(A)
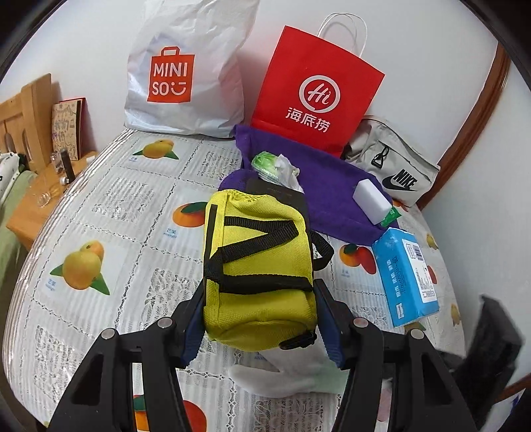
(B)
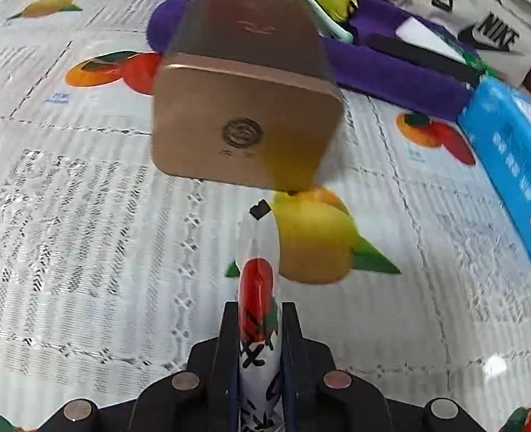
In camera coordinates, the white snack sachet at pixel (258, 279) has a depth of 103 millimetres.
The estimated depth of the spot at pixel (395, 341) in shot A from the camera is 64 millimetres.
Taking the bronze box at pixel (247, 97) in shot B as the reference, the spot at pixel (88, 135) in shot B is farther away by 34 millimetres.
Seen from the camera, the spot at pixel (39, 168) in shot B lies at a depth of 148 millimetres.
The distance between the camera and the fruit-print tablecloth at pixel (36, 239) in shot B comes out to 127 millimetres.
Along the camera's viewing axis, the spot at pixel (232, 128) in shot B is 146 millimetres out.
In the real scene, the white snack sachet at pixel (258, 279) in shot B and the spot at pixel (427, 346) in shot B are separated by 99 millimetres, point to point.
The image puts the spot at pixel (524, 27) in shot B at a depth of 387 millimetres.
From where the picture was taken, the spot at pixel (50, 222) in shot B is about 133 millimetres away.
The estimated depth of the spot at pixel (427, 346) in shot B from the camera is 144 millimetres.
